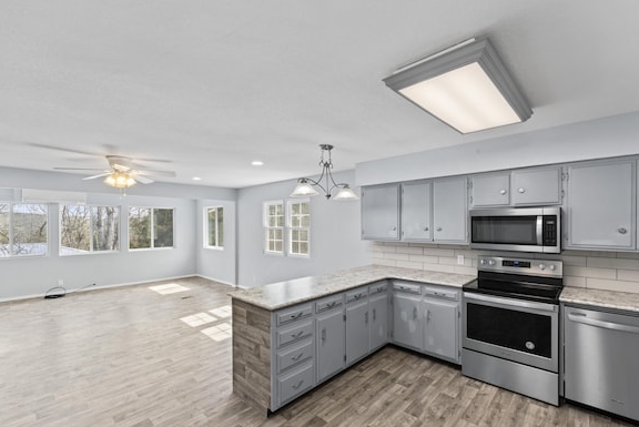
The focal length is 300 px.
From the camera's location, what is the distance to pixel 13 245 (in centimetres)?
618

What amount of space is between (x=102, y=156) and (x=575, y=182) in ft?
17.6

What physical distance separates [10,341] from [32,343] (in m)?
0.37

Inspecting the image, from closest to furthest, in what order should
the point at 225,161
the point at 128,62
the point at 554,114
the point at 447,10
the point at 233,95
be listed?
the point at 447,10 < the point at 128,62 < the point at 233,95 < the point at 554,114 < the point at 225,161

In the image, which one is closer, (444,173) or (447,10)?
(447,10)

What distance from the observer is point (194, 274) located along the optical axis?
29.1 feet

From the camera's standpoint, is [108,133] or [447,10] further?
[108,133]

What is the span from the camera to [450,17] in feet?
4.39

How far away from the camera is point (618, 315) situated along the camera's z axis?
7.78 ft

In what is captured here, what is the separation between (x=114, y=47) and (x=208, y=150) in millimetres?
2140

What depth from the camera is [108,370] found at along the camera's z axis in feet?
10.4

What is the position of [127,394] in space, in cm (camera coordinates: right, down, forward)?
(-180, 169, 275)

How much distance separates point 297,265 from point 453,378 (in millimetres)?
3430

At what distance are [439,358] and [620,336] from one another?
1567mm

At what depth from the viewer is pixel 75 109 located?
234cm

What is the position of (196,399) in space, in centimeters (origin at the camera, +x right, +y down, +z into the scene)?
(-111, 168, 267)

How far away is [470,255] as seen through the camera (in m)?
3.70

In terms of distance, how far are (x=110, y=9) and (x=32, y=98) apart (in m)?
1.44

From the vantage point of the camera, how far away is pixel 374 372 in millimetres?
3188

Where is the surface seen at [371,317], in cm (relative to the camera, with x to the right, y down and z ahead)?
(59, 120, 344)

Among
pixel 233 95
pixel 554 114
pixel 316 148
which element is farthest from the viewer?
pixel 316 148

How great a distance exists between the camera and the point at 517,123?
2571 mm

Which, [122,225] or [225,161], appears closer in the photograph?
[225,161]
